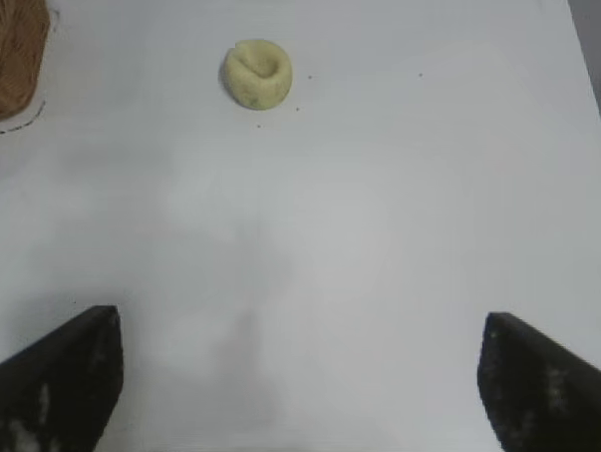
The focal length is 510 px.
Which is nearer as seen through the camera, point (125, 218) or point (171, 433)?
point (171, 433)

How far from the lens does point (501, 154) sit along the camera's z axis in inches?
16.10

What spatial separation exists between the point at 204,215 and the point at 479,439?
24.4 centimetres

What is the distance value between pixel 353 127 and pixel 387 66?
0.246ft

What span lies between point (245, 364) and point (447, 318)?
0.459 ft

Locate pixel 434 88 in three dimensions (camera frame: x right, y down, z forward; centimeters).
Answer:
(11.6, -12.0, 44.3)

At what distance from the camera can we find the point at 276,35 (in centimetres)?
48.2

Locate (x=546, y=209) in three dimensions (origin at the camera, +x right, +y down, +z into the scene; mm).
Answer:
(184, -13, 385)

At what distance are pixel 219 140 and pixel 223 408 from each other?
21.3cm

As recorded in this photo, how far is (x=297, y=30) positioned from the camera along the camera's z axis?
1.584ft

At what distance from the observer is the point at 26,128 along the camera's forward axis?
17.51 inches

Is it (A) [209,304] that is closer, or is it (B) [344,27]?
(A) [209,304]

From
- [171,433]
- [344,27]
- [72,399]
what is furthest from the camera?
[344,27]

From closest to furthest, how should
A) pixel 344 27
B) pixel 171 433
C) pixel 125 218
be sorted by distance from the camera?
pixel 171 433
pixel 125 218
pixel 344 27

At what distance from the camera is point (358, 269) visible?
1.217 ft

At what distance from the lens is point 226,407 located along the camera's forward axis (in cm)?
33.4

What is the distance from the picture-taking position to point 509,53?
1.500 feet

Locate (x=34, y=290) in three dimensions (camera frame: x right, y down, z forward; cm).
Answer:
(-19.3, 4.7, 37.6)

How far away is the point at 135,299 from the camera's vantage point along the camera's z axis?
1.211 ft

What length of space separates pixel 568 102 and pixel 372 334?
10.33 inches

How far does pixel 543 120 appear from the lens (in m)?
0.422

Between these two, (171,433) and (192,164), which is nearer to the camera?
(171,433)

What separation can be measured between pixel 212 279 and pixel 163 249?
46 mm
